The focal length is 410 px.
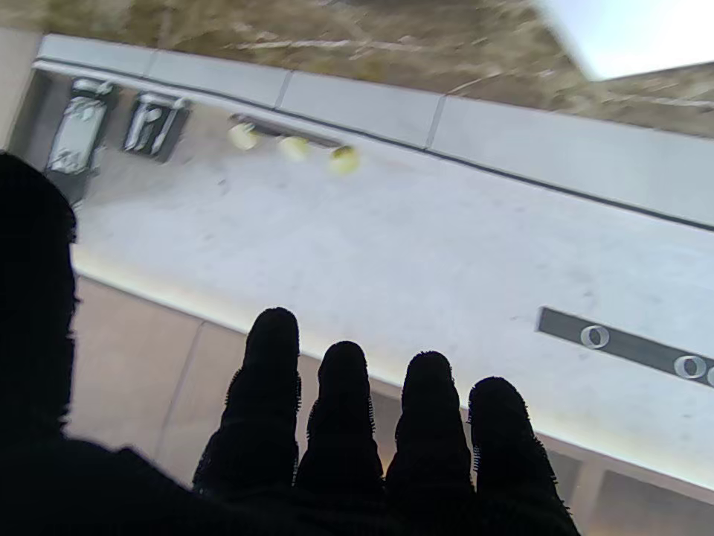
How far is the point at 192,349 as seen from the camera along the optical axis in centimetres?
58.6

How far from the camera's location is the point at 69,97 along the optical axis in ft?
2.203

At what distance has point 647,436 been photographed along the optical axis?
1.785ft

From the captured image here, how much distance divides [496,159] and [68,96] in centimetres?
72.5

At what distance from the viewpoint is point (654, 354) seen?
1.813 feet

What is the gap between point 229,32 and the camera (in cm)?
44.6

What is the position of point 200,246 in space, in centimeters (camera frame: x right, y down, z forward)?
(-24.0, -3.3, 60.4)

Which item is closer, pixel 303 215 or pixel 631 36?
pixel 631 36

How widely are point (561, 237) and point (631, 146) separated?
151mm

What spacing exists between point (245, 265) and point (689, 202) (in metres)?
0.606

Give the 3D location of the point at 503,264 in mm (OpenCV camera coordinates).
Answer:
(201, -4, 584)

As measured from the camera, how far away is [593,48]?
33.9cm

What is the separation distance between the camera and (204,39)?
0.476 metres

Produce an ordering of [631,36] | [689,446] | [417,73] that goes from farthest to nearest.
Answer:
1. [689,446]
2. [417,73]
3. [631,36]

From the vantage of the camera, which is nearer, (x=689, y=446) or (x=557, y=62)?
(x=557, y=62)

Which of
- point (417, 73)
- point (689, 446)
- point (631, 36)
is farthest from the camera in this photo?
point (689, 446)

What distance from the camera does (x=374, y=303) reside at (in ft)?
1.915

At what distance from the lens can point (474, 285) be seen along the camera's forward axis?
583 mm

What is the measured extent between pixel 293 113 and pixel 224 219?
0.643 ft

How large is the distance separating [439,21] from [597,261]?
39.2 cm

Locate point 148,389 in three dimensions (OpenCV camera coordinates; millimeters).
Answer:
(-316, 184, 584)

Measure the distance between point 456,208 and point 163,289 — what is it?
45.3 centimetres

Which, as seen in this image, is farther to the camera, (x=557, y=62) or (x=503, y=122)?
(x=503, y=122)
